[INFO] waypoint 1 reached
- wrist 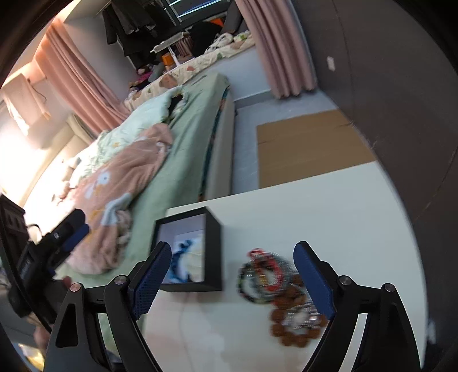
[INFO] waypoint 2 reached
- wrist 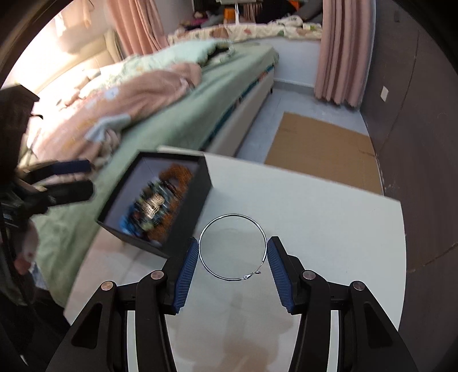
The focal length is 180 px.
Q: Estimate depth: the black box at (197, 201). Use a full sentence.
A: Judging by eye, the black box at (197, 201) is 20.3 cm from the camera.
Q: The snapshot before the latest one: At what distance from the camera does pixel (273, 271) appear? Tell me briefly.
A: In camera coordinates, pixel (273, 271) has a depth of 21.2 cm.
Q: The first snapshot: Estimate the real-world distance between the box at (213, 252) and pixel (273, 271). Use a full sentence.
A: A straight line from the box at (213, 252) to pixel (273, 271) would be 8.4 cm long.
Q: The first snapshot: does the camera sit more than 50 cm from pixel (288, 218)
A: No.
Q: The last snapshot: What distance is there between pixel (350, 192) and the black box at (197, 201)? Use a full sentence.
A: A straight line from pixel (350, 192) to the black box at (197, 201) would be 20.9 cm long.
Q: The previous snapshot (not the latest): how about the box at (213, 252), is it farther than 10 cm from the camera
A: Yes.
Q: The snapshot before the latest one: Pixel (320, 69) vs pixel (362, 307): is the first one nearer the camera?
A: No.
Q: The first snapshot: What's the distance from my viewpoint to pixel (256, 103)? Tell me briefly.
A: In camera coordinates, pixel (256, 103) has a depth of 152.9 cm.
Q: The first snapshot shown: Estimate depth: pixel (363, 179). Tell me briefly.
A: The depth of pixel (363, 179) is 22.8 cm.
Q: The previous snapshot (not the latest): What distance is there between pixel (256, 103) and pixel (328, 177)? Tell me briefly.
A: The estimated distance from pixel (328, 177) to pixel (256, 103) is 154.0 cm.
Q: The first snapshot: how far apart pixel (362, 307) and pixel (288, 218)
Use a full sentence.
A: Measured in 3D, the distance from pixel (362, 307) to pixel (288, 218) is 20.7 cm.
